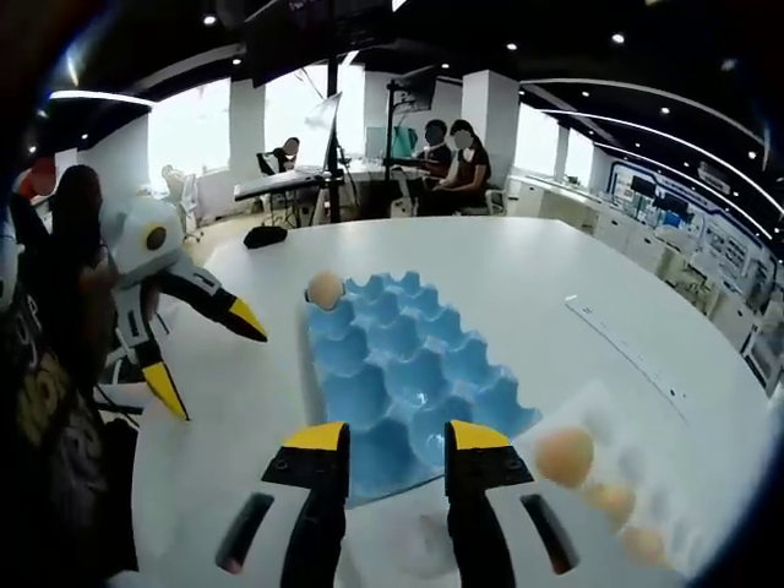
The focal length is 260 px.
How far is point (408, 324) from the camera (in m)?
0.23
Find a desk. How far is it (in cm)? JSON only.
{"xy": [490, 263], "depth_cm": 44.0}
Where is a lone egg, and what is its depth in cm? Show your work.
Position in the image: (325, 290)
Edge pixels: (315, 305), (336, 274)
Apparent size = √((336 − 315)² + (305 − 274)²) = 37 px
Real size ≈ 3.9 cm
Depth = focal length × real size / apparent size = 260 × 3.9 / 37 = 27.4 cm
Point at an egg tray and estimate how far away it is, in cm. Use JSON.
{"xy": [404, 361], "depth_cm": 20.3}
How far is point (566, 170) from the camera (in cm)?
469.6
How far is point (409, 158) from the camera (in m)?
1.60
